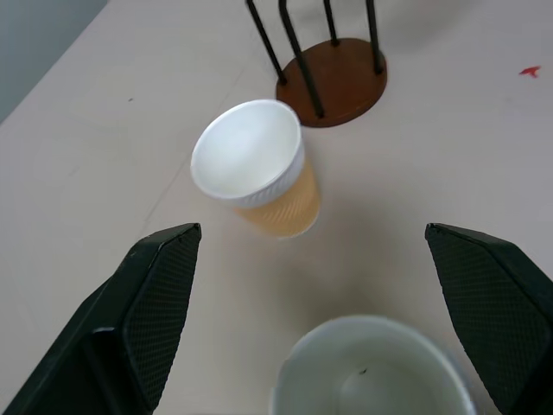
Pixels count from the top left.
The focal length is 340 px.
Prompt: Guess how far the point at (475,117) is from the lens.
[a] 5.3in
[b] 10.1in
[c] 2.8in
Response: [b] 10.1in

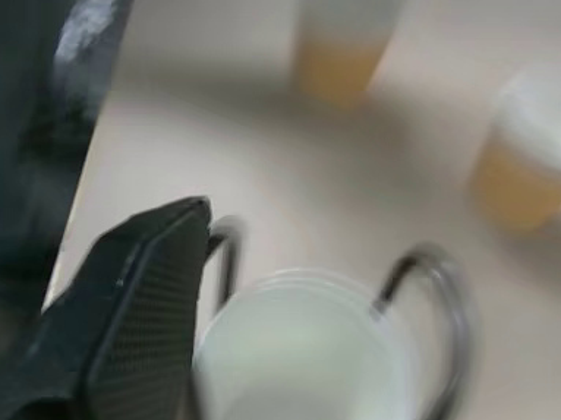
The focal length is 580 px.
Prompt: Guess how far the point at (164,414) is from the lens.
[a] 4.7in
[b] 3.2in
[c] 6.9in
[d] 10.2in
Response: [b] 3.2in

